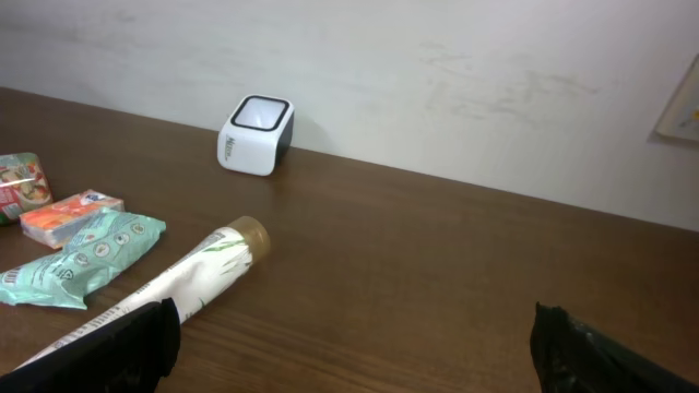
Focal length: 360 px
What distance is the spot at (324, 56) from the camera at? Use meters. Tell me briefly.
0.568 m, roughly.

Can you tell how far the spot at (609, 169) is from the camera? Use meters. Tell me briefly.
I'd estimate 0.556 m.

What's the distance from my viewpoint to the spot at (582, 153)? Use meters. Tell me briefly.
Around 0.554 m.

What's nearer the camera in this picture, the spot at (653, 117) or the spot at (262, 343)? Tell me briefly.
Closer: the spot at (262, 343)

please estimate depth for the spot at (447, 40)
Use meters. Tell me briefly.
Its depth is about 0.522 m.

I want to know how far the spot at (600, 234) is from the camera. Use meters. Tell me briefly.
I'd estimate 0.519 m.

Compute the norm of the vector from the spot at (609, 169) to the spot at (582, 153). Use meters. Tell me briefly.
Approximately 0.052 m.

